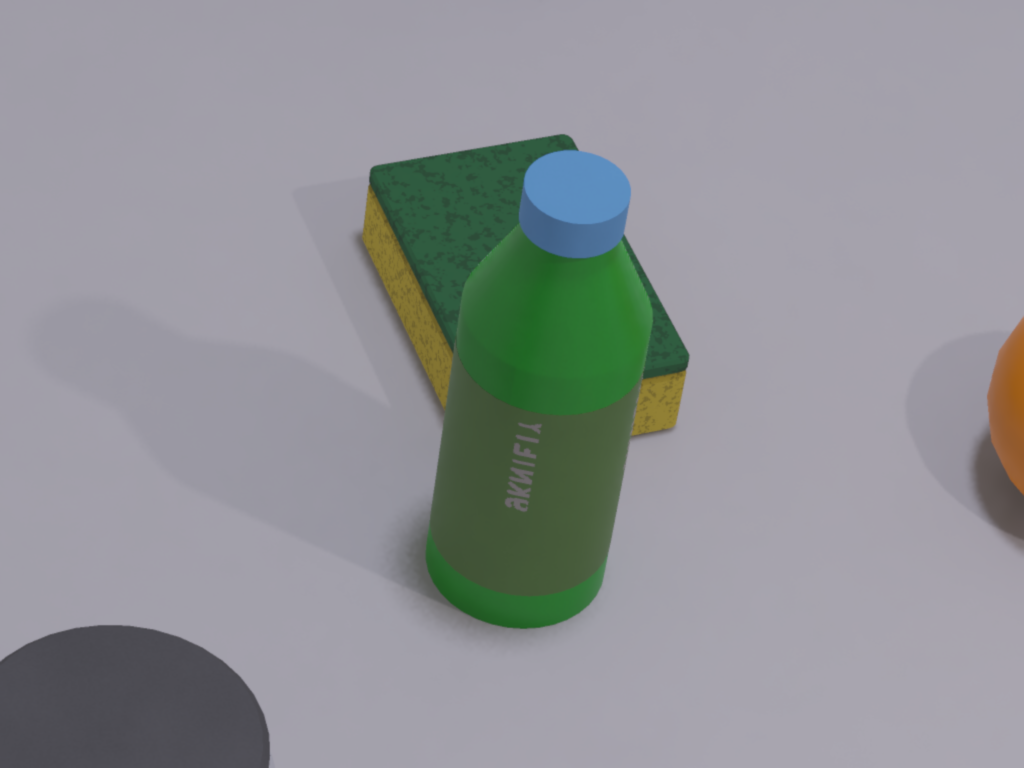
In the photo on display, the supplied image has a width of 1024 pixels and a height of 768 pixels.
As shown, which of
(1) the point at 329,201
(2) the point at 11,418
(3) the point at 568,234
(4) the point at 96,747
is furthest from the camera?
(1) the point at 329,201

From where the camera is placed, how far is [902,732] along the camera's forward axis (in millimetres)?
1195

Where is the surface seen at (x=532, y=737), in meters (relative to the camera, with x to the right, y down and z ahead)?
(0.006, 0.104, 1.178)

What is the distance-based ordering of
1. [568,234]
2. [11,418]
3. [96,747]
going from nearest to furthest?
[96,747] → [568,234] → [11,418]

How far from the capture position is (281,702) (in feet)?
3.86

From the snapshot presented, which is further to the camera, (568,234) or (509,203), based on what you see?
(509,203)

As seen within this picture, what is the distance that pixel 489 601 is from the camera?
1.20 meters

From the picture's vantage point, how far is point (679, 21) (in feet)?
4.64

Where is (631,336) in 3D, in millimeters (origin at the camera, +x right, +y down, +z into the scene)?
(34, -13, 1137)

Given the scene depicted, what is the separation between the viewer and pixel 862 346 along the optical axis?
4.294ft

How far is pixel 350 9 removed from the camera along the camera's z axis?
4.588 ft

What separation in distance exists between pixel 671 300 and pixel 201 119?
17.2 cm

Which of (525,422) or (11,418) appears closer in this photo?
(525,422)

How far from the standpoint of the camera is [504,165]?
130.3 centimetres

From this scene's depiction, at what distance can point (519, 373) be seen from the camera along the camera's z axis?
1132 mm

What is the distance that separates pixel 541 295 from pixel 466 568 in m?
0.11

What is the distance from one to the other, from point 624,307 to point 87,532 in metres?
0.19

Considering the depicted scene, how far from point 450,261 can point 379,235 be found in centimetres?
3.8

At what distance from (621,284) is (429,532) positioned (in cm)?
12.4

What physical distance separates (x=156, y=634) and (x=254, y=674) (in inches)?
5.29

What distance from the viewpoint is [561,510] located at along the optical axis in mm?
1171

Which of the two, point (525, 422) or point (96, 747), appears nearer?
point (96, 747)

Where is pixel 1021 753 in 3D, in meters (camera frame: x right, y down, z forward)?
(0.152, 0.110, 1.195)
